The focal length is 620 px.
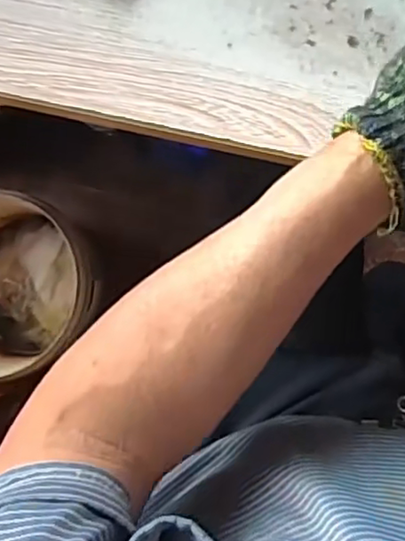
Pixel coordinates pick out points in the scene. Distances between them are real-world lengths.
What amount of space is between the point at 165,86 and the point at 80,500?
224 mm

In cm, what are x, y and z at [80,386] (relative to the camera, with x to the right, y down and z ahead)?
(-6.0, 5.6, 32.0)

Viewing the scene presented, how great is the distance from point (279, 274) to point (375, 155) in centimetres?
7.6

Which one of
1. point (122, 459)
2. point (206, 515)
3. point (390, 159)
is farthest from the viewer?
point (206, 515)

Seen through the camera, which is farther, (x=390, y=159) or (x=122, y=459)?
(x=122, y=459)

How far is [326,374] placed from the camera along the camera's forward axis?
490 mm

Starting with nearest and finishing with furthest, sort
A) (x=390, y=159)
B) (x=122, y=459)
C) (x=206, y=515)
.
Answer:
(x=390, y=159) → (x=122, y=459) → (x=206, y=515)

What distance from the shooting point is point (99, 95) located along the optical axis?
365mm

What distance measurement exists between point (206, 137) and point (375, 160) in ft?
0.385

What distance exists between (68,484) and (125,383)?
0.166 ft

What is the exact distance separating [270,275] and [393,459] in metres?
0.143

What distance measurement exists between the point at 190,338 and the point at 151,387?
31 millimetres

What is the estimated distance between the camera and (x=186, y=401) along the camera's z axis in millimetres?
327

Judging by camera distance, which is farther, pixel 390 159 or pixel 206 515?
pixel 206 515

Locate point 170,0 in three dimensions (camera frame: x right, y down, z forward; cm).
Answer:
(-1.9, -16.6, 36.3)

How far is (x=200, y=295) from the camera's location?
1.031ft

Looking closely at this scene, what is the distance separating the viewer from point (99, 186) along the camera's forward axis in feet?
3.807

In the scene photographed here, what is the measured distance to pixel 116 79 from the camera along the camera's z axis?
14.40 inches

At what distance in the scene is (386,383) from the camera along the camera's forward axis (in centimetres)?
46.3

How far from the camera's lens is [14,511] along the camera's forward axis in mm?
287

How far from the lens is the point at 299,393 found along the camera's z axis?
0.489 m

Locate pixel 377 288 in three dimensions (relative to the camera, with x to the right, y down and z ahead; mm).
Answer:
(247, 22, 861)
